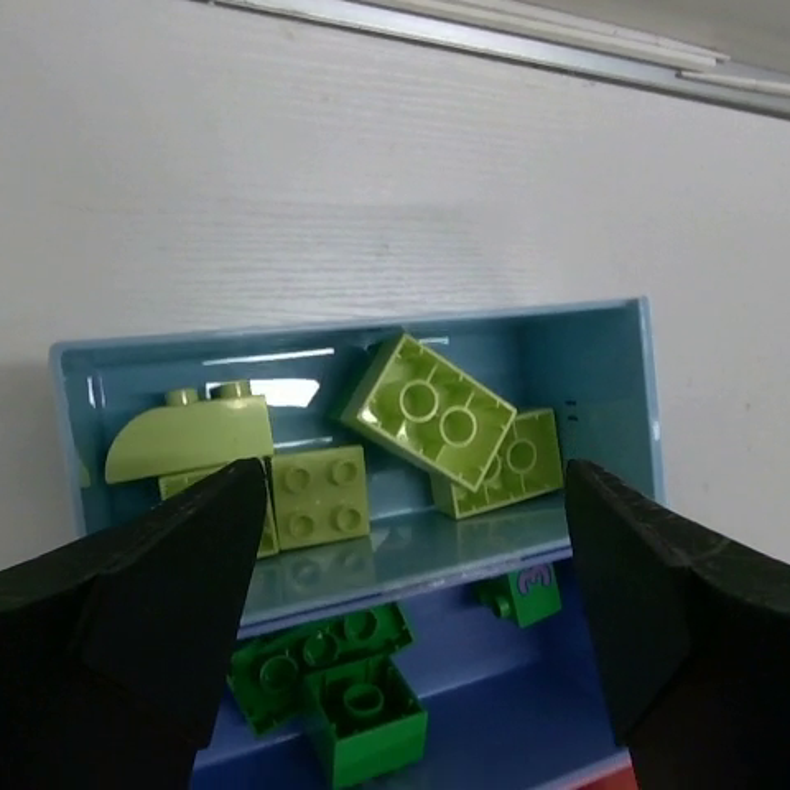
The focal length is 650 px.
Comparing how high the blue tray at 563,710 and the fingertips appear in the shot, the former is lower.
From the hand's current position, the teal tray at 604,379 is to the right.
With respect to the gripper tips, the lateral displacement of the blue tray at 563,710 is 53 millimeters right.
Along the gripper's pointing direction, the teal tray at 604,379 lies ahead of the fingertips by 63 millimeters.
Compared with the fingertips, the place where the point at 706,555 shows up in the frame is lower.
